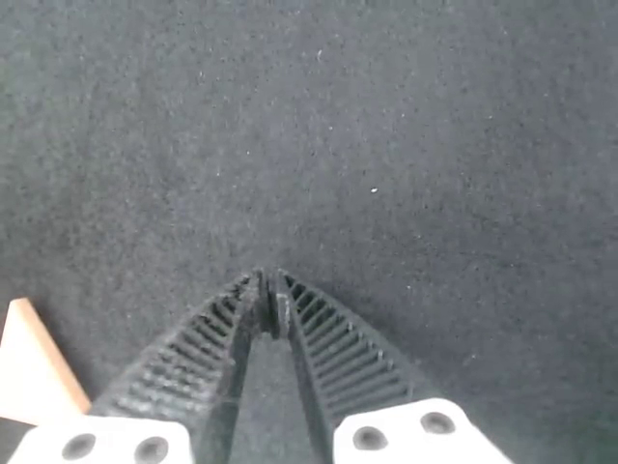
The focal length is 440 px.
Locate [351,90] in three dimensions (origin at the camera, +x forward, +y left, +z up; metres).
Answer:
(0.140, -0.015, 0.043)

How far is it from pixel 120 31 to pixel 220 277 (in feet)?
0.284

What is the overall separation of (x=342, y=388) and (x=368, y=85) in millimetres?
94

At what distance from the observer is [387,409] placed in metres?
0.079

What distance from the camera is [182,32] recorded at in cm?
14.3

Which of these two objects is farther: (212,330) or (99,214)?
(99,214)

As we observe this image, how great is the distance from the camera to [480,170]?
0.453 feet

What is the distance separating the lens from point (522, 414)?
13.6cm

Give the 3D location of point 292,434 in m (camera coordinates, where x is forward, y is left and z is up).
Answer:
(0.138, 0.004, -0.066)

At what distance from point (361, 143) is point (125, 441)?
10.3cm

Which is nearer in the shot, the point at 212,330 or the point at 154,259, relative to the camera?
the point at 212,330

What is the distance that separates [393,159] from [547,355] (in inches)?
3.03

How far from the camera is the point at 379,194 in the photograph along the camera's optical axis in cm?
13.9

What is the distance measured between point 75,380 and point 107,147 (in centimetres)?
7.6

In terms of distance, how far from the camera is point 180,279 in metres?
0.141

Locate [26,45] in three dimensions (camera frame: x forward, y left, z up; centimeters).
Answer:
(14.5, 9.1, 5.9)

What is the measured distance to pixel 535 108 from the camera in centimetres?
13.8

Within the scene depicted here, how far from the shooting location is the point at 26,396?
138mm

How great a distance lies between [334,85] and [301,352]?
85 mm

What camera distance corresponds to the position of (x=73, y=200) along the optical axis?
0.470 ft
